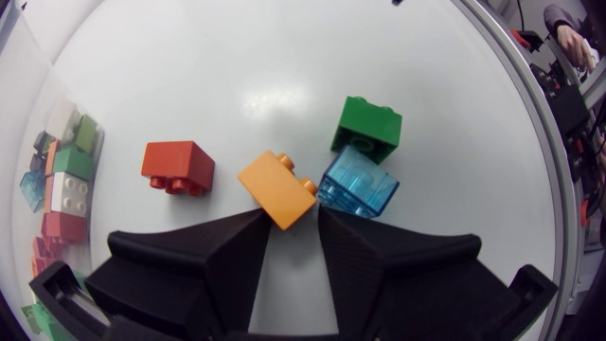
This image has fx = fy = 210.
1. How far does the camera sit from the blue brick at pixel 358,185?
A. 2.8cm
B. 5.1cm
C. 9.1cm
C.
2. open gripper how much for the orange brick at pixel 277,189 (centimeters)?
2.0cm
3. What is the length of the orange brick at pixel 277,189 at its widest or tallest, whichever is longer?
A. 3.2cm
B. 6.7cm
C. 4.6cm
A.
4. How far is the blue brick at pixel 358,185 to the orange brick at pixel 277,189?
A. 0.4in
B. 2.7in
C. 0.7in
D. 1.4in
D.
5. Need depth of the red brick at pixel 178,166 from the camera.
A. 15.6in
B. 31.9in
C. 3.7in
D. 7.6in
C.
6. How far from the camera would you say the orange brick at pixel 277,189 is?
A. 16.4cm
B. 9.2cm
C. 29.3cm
B.
